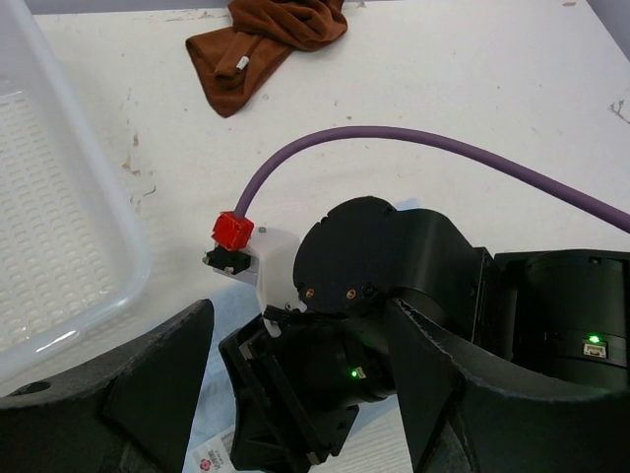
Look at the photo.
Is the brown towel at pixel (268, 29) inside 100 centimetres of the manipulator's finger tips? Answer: Yes
